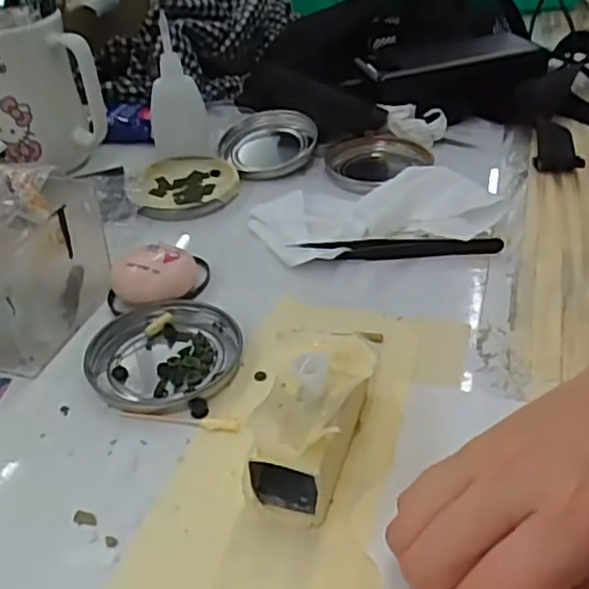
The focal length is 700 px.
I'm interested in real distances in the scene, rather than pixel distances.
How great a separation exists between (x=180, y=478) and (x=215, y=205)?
23.4 centimetres

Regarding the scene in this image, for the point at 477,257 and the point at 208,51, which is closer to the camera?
the point at 477,257

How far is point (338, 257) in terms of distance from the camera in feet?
1.408

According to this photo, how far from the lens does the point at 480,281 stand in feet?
1.341

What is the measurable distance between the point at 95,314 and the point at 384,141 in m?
0.275

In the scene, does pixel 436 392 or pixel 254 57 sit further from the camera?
pixel 254 57

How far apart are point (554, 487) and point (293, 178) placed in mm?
348

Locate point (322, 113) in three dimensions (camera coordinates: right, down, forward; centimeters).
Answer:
(2.2, -14.1, 54.6)

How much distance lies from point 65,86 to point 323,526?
38.3cm

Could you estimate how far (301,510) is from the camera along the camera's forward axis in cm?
28.7

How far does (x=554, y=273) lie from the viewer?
401 mm

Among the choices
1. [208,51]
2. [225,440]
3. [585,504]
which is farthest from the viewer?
[208,51]

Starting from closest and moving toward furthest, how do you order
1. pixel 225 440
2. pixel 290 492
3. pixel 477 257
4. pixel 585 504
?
pixel 585 504, pixel 290 492, pixel 225 440, pixel 477 257

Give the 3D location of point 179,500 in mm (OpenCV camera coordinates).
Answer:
(-49, 87, 297)

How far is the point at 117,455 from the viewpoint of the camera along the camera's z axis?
1.047ft

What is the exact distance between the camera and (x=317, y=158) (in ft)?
1.774

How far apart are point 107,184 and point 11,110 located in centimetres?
8.8

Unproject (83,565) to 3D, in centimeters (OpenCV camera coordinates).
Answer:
(-8.2, 10.6, 27.4)

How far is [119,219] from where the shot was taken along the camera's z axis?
0.478 meters

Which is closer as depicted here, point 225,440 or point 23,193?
point 225,440

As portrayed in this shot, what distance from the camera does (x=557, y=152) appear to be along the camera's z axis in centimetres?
49.6

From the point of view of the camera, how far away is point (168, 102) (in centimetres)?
53.8

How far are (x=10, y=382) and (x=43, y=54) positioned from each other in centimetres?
25.3
